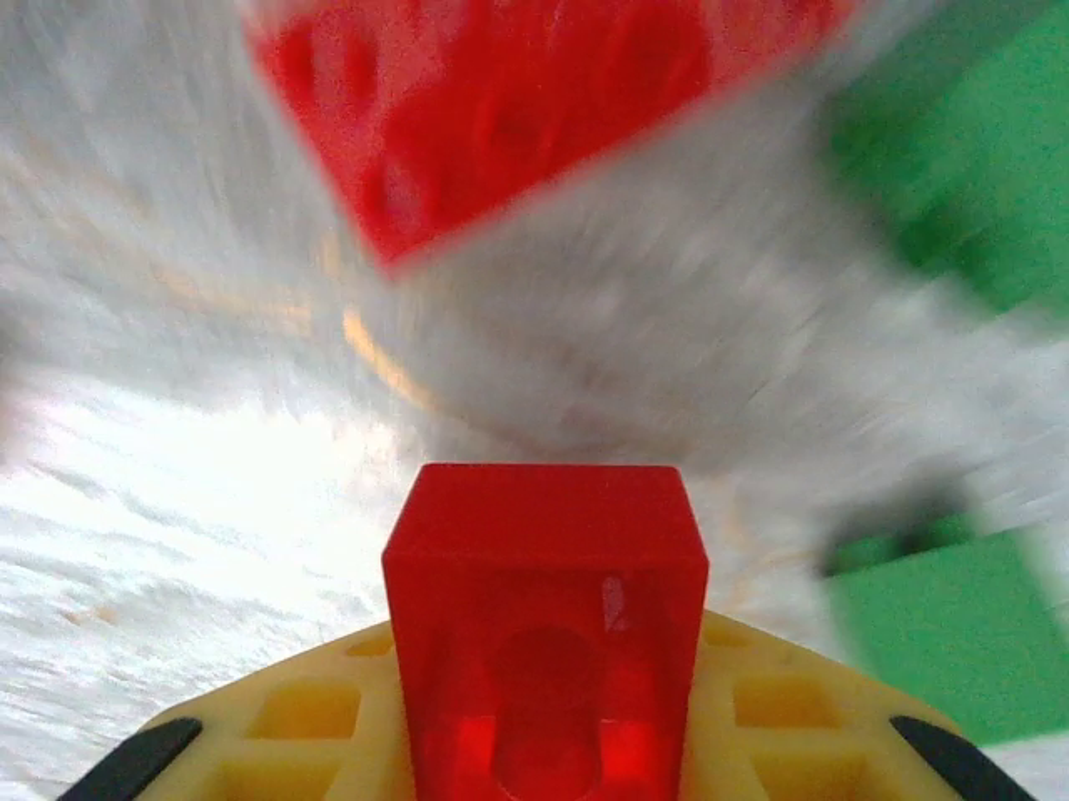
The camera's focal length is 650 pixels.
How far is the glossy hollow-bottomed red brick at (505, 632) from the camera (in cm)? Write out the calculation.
Actual size ~ 2.9 cm
Edge pixels: (395, 632), (699, 632)
Size in pixels = 699 - 395 = 304 px
Depth = focal length * actual size / size in pixels = 650 * 2.9 / 304 = 6.2 cm
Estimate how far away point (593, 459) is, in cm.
11.5
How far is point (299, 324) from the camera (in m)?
0.107
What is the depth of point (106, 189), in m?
0.100
